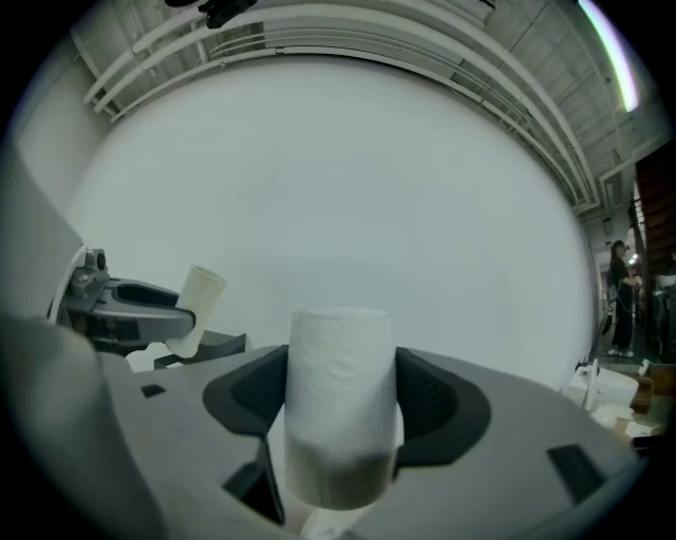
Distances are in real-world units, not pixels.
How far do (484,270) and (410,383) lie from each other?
0.427 metres

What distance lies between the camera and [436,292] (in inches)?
11.72

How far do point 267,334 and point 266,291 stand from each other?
0.077 m

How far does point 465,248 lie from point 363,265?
10.54 inches

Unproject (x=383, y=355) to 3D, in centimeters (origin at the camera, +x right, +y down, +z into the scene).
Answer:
(2.3, 4.7, 7.7)

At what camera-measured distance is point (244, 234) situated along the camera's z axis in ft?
0.906

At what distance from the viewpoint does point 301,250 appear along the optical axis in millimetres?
283

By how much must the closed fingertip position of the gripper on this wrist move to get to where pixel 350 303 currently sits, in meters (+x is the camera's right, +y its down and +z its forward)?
(0.025, 0.007, 0.168)

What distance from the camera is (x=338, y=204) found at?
30.8 centimetres

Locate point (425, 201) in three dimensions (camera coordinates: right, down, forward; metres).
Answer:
(0.203, -0.160, 0.337)

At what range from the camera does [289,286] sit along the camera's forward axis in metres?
0.271

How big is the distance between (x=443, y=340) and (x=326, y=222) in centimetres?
33.9

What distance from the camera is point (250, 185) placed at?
0.295 metres

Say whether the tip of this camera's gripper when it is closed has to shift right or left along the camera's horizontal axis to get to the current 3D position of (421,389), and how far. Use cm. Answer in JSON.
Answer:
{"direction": "right", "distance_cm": 4.3}

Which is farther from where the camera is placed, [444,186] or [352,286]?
[444,186]

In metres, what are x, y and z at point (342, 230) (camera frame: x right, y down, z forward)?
(0.005, -0.074, 0.298)

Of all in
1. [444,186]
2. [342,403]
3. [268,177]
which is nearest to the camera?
[342,403]

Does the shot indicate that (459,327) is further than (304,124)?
No

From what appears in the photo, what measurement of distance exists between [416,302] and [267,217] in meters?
0.333

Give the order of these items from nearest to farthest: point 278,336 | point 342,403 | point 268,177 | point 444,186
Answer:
1. point 342,403
2. point 278,336
3. point 268,177
4. point 444,186

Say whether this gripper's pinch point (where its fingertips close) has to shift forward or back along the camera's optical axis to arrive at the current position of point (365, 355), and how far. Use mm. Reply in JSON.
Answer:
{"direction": "back", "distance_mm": 34}

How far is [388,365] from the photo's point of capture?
0.077 meters

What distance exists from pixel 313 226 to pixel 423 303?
261 mm

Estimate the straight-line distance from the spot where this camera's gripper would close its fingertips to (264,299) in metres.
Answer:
0.201

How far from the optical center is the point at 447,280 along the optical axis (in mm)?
306

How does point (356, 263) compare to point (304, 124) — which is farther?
point (304, 124)

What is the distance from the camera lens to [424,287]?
29.6 cm
